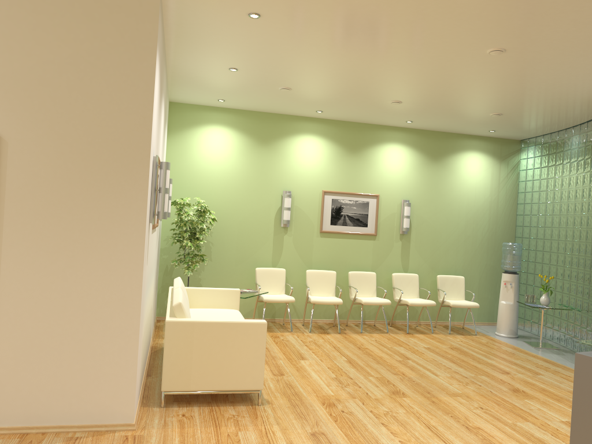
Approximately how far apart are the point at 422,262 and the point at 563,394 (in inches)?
145

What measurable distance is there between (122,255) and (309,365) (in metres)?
2.89

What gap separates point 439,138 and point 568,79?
11.1 feet

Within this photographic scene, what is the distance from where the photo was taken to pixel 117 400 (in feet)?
12.6

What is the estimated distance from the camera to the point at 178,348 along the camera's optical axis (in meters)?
4.34

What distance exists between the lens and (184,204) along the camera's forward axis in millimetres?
6980

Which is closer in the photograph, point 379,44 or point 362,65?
point 379,44

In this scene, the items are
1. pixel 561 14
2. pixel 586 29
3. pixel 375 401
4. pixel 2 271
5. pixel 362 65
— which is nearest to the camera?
pixel 2 271

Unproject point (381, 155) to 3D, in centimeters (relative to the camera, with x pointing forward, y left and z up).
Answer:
(865, -144, 113)

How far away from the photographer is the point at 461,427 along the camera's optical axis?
4303 mm

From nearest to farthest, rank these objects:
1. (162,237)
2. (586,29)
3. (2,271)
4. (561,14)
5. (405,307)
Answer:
(2,271) → (561,14) → (586,29) → (162,237) → (405,307)

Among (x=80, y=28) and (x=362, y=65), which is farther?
(x=362, y=65)

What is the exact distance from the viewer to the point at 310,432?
4.01 m

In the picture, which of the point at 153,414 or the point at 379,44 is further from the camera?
the point at 379,44

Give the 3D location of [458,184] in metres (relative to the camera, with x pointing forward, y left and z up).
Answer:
(8.97, -2.85, 0.65)

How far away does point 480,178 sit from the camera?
9.07 meters

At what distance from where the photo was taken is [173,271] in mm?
7897

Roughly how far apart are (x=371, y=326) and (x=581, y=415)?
5908 millimetres

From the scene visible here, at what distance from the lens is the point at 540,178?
28.3 ft

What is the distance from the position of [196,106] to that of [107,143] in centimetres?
433

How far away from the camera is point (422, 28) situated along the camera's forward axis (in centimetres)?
436

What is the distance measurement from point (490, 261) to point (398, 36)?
5.74 meters

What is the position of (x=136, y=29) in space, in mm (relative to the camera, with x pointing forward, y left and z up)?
(3820, 1191, 1432)
